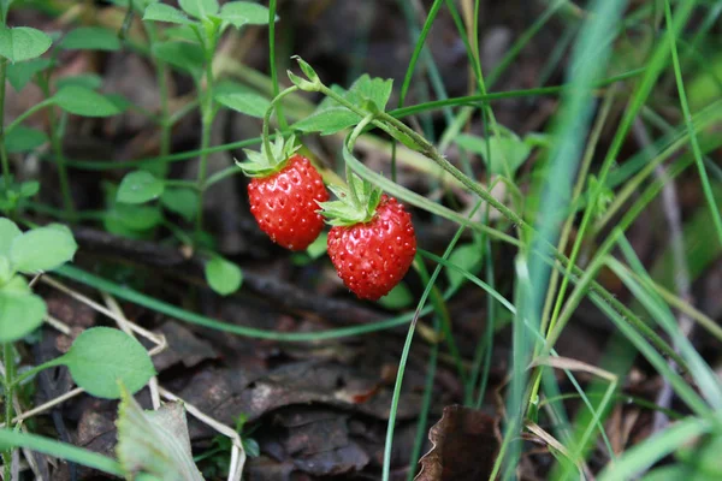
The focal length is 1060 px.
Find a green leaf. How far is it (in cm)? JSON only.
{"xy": [342, 114], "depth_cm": 15.7}
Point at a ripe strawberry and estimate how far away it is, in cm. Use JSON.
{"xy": [370, 239], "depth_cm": 15.5}
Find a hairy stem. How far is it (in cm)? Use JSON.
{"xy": [508, 213], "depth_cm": 15.2}
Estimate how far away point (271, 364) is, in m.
0.195
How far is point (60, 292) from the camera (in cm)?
18.8
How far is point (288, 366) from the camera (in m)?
0.194
